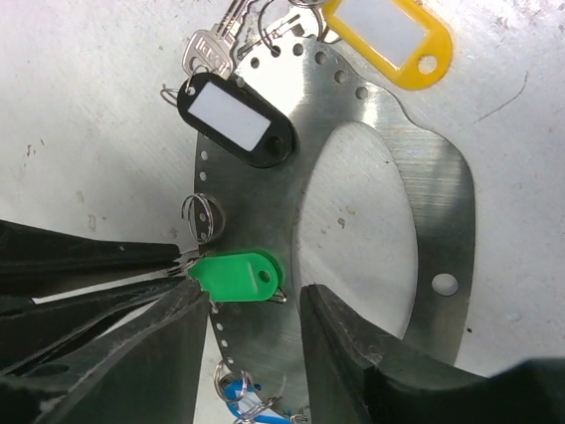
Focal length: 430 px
In top-left-origin pixel coordinates, is the y of the silver key at 209,52 minus the y of the green tag at 238,278 negative or positive? Answer: Negative
If I poke the right side of the yellow-tagged key at 388,29, as seen in the image, does it move closer to the silver key at 209,52? Answer: Yes
Someone behind the camera is looking at the yellow-tagged key at 388,29. Which way should they turn their head to see the green tag at 238,278, left or right? Answer: Left
Rotating the picture 90 degrees counterclockwise, which would sit farther left, the green tag at 238,278 or the black-tagged key at 224,108? Answer: The black-tagged key
